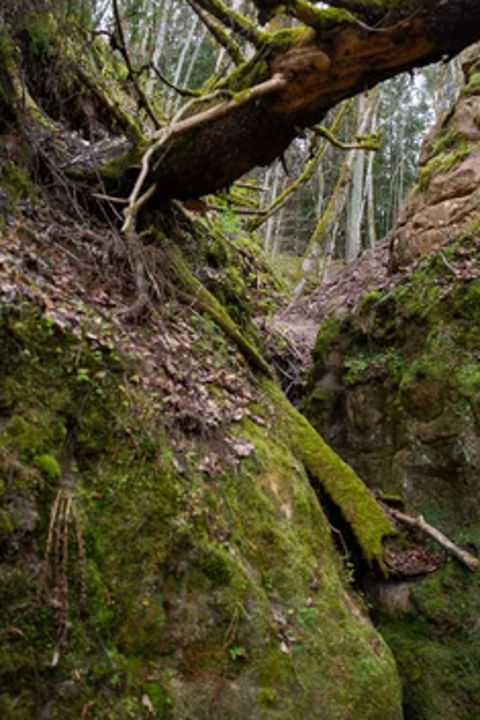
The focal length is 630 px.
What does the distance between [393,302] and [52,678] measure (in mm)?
4145

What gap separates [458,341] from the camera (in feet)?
16.5

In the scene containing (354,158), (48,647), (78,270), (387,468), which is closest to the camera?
(48,647)

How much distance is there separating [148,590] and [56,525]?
59 cm

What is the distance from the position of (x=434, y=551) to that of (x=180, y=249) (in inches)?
131

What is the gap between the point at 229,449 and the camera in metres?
4.18

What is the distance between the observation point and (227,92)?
439cm

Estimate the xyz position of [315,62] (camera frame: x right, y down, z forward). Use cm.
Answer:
(49, -194, 387)

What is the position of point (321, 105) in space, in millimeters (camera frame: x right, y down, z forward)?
(565, -1781, 4174)

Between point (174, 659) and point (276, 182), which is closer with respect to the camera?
point (174, 659)

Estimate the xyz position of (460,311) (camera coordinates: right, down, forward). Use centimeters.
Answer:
(186, -42, 513)

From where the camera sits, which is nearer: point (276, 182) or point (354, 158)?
point (354, 158)

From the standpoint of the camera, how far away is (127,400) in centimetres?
355

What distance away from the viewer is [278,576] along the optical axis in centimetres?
390

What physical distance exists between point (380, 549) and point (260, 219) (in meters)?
4.97

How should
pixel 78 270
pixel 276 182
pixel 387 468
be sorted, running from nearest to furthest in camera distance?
pixel 78 270 → pixel 387 468 → pixel 276 182

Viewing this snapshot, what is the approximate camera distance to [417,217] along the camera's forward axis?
265 inches

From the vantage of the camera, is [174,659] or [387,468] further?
[387,468]

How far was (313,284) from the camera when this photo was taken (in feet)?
44.9

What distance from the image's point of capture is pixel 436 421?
4.97 m

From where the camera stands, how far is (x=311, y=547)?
4.31 meters

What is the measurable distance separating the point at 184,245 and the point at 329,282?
791 cm

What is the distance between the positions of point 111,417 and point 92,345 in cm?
42
